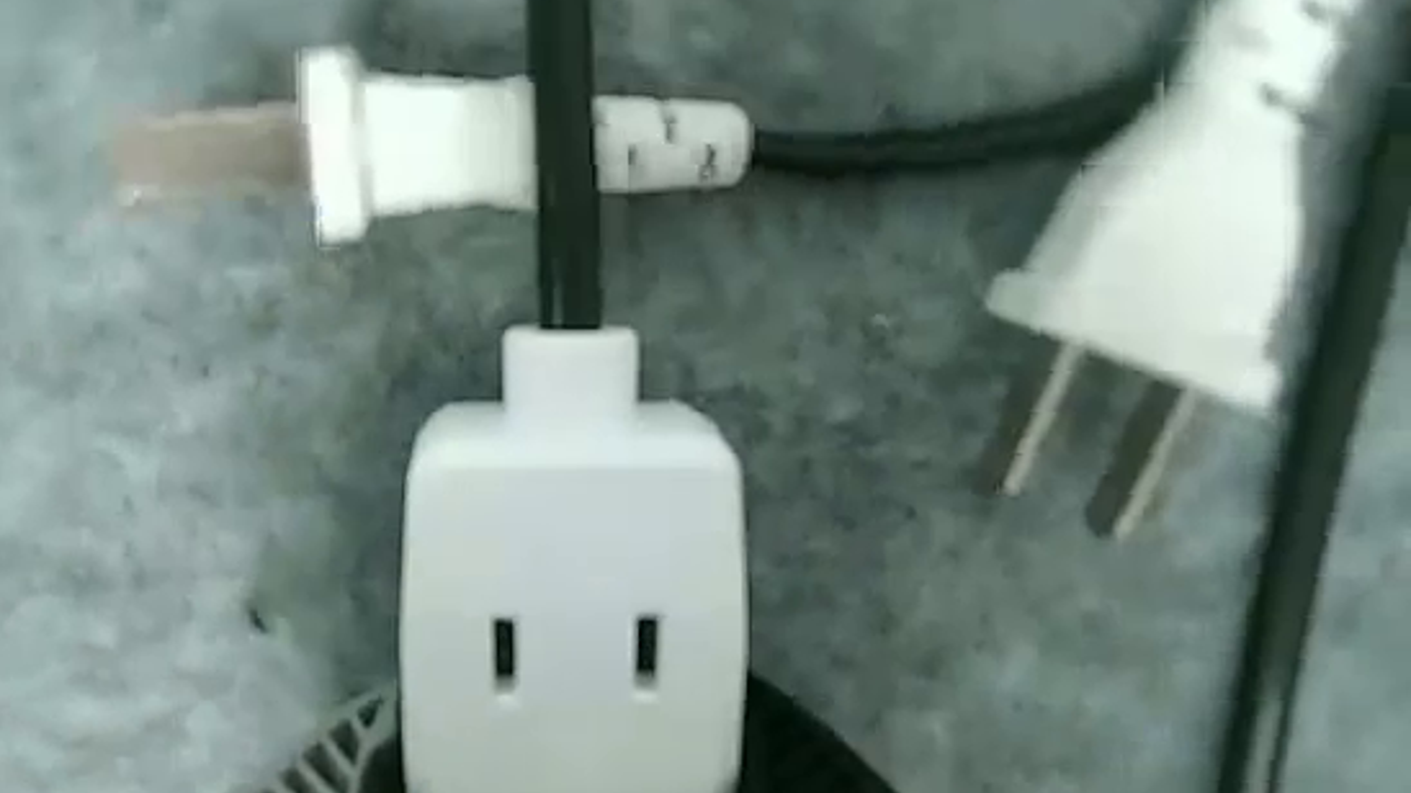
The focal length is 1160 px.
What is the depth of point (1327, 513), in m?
0.12
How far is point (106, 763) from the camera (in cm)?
12.3
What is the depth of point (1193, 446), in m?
0.12
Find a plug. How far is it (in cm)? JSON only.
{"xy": [572, 626], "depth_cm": 9.9}
